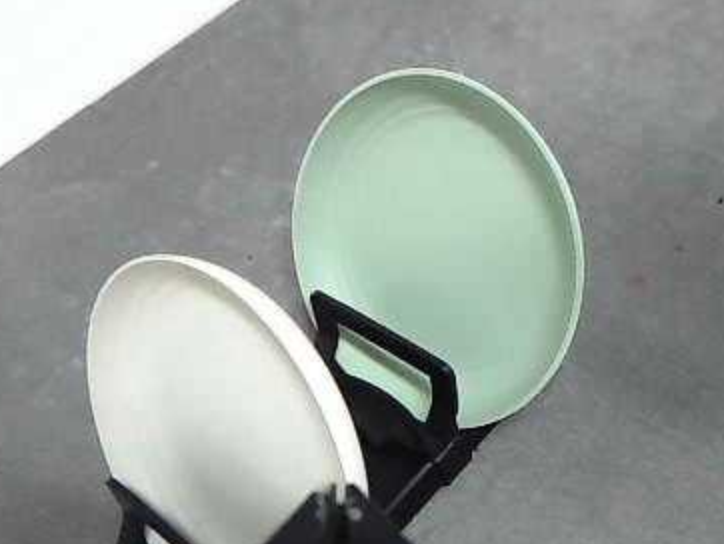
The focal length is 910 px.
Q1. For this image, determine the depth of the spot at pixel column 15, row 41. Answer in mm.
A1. 779 mm.

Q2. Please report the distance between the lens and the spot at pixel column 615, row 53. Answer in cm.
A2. 74.8 cm.

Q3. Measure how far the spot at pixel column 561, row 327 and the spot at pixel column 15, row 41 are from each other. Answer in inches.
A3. 22.0 in.

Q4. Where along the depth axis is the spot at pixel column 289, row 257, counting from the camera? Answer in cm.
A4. 65.9 cm.

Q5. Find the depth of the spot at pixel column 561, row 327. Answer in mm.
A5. 449 mm.

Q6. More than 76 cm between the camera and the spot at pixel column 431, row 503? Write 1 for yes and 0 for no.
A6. 0

